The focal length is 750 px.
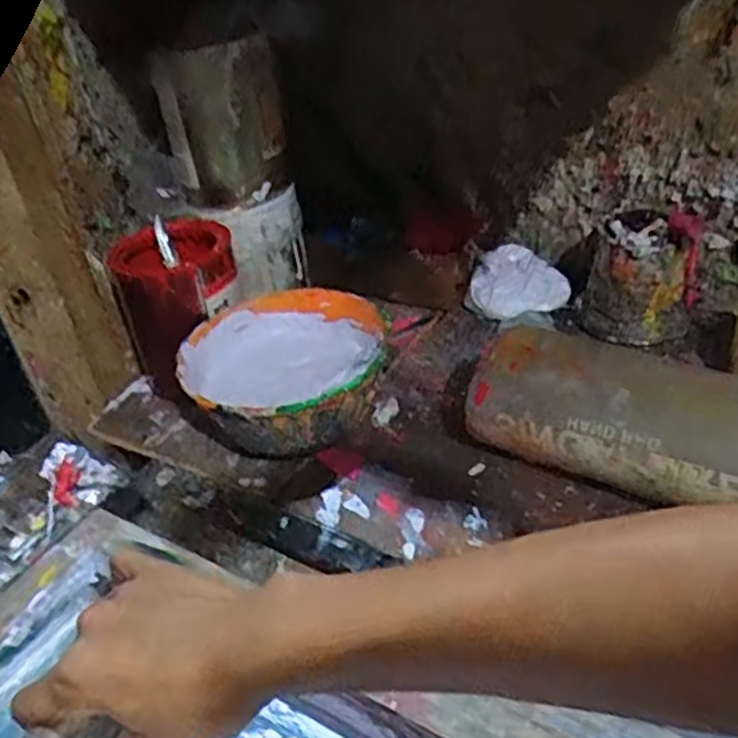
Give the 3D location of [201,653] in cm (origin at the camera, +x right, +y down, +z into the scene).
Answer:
(-7.0, 11.8, 31.4)

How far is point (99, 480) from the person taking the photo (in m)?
0.558

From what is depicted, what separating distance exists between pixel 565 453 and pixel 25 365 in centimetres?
53.5

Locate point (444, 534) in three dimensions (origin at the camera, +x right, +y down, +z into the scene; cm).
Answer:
(5.5, 12.1, 54.8)

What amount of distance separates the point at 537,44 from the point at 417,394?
318mm

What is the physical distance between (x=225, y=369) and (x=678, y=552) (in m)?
0.438

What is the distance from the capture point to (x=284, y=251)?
0.724 meters

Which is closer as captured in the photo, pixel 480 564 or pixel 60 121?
pixel 480 564

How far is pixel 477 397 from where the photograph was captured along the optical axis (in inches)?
22.51

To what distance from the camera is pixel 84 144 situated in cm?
65.3

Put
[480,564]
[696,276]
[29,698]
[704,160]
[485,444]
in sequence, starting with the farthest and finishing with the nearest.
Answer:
1. [696,276]
2. [704,160]
3. [485,444]
4. [29,698]
5. [480,564]

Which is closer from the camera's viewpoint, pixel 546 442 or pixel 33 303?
pixel 546 442

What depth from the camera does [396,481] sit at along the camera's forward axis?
597mm

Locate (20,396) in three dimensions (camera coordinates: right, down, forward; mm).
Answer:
(-352, 28, 761)

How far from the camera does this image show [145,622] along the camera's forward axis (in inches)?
13.07

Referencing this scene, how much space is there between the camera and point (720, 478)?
1.600ft

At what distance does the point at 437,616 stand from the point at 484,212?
1.836ft

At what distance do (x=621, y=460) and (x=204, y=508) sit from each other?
31.7 cm

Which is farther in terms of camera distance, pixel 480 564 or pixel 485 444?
pixel 485 444

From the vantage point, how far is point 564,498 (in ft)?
1.845

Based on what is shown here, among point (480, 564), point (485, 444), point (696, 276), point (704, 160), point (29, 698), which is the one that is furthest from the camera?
point (696, 276)

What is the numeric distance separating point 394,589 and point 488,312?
465 millimetres

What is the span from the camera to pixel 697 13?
1.850ft
